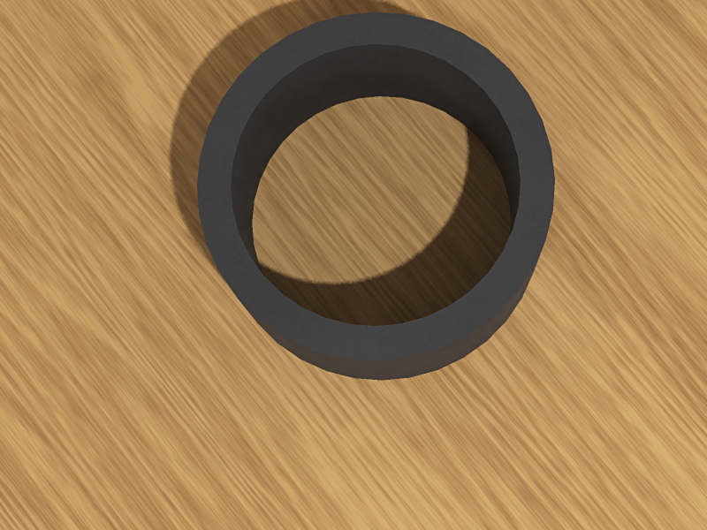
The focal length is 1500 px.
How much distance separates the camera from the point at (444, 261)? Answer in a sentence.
The camera is separated from the point at (444, 261) by 0.437 m.
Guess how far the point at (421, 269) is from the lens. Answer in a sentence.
As far as I can tell, the point at (421, 269) is 0.437 m from the camera.
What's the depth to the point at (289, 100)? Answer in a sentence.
The z-distance from the camera to the point at (289, 100) is 0.420 m.
